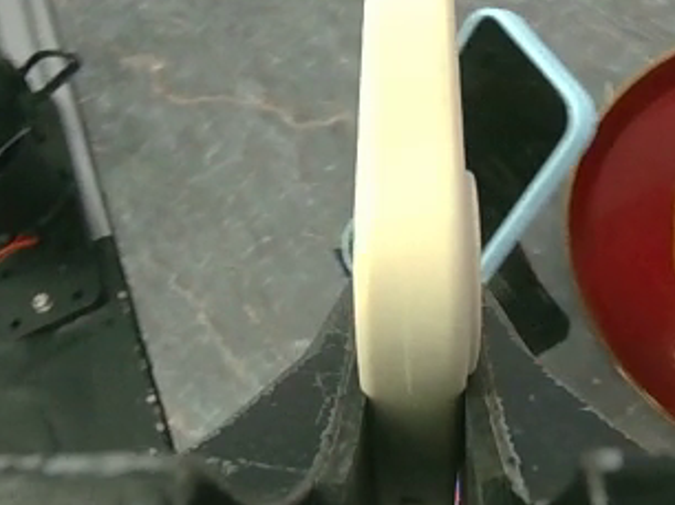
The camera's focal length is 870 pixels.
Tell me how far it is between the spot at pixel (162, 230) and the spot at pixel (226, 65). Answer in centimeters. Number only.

14

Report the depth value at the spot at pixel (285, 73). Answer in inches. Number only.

24

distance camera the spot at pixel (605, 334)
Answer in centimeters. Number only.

44

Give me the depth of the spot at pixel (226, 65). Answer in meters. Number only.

0.64

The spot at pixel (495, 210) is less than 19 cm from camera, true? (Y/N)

N.

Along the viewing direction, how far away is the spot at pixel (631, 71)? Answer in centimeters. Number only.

54

